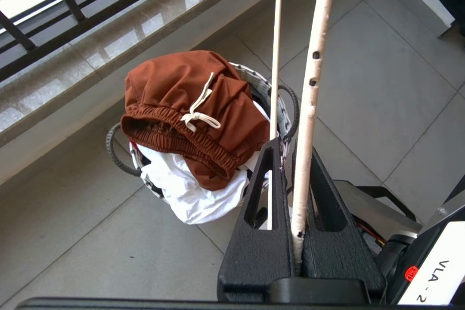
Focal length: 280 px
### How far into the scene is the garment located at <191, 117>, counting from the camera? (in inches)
Around 20.8 inches.

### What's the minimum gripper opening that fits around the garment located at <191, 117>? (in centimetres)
Somewhere near 29.4 centimetres.

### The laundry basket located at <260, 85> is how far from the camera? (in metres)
Somewhere near 0.710 metres.

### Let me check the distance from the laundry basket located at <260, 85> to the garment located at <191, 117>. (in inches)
Roughly 9.7 inches.

